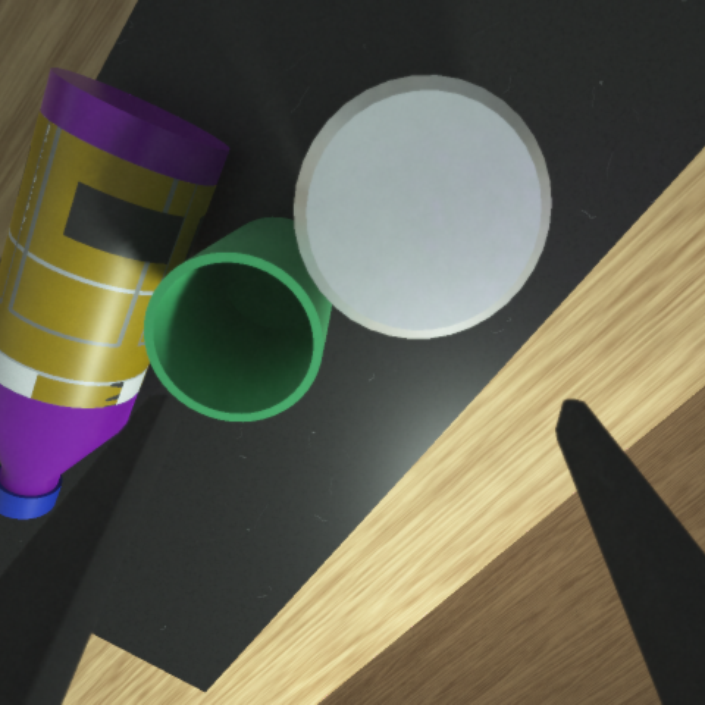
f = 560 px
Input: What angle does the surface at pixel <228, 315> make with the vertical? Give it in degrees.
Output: 1
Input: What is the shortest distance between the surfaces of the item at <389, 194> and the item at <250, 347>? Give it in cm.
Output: 0.6
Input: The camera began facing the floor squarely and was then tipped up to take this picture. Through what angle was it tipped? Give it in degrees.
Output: 20
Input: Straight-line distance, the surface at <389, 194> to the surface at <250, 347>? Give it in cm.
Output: 12.1
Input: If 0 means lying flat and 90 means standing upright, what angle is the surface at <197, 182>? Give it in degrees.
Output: 66
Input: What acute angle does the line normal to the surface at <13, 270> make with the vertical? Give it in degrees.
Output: 34
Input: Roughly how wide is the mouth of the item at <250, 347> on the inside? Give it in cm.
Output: 5.3
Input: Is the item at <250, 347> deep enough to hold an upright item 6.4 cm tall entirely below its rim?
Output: Yes
